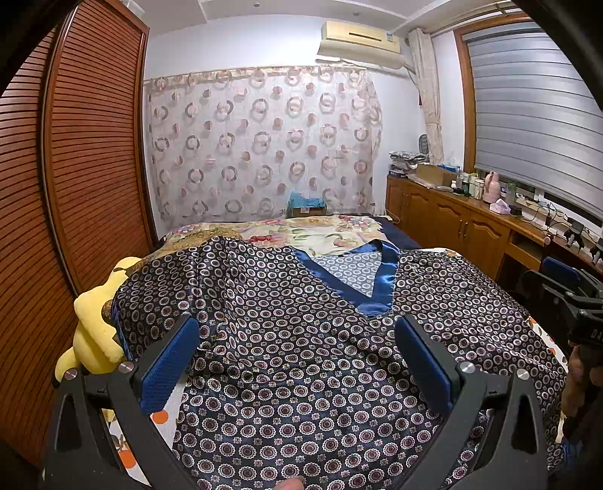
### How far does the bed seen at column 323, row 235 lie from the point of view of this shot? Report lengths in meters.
1.29

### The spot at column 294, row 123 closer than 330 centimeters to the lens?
yep

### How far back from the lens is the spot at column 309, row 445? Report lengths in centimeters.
16

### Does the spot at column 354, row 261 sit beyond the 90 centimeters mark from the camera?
nope

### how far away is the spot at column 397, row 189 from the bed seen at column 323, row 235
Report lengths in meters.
1.24

